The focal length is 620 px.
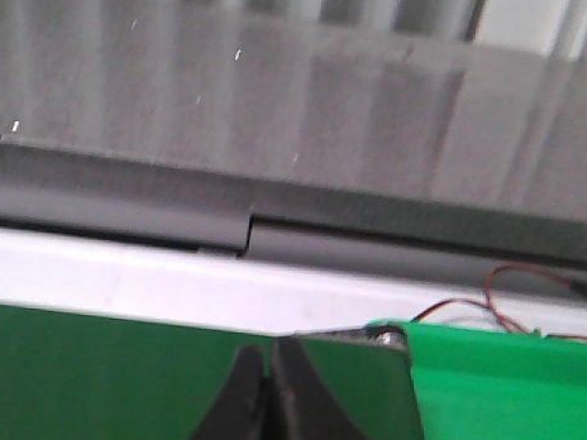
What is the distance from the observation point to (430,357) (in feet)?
1.607

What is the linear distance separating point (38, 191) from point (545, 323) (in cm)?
47.0

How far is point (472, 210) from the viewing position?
54.6 cm

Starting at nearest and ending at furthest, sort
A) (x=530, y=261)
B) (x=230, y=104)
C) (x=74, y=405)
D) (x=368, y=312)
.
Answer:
(x=74, y=405) → (x=368, y=312) → (x=530, y=261) → (x=230, y=104)

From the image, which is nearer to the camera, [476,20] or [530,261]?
[530,261]

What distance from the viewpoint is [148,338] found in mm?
378

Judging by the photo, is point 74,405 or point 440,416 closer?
point 74,405

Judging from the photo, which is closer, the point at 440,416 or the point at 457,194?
the point at 440,416

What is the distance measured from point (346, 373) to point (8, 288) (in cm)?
29.6

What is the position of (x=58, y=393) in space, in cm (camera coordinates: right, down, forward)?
(-12.7, 9.4, 33.2)

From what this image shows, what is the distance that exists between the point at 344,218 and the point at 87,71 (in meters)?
0.344

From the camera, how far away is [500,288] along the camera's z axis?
1.987ft

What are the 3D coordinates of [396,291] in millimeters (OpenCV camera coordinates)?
(95, 66, 583)

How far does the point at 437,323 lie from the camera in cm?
54.6

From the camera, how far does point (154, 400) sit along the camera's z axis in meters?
0.339

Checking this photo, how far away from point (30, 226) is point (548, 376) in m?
0.464

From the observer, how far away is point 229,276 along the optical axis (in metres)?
0.565

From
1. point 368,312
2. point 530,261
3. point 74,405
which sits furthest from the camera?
point 530,261

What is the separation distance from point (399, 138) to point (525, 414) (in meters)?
0.299

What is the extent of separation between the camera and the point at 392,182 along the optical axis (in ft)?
1.837

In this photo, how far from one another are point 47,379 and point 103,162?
231 mm

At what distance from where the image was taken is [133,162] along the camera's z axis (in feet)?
1.717

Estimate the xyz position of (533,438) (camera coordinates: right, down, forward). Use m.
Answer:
(0.166, 0.152, 0.446)
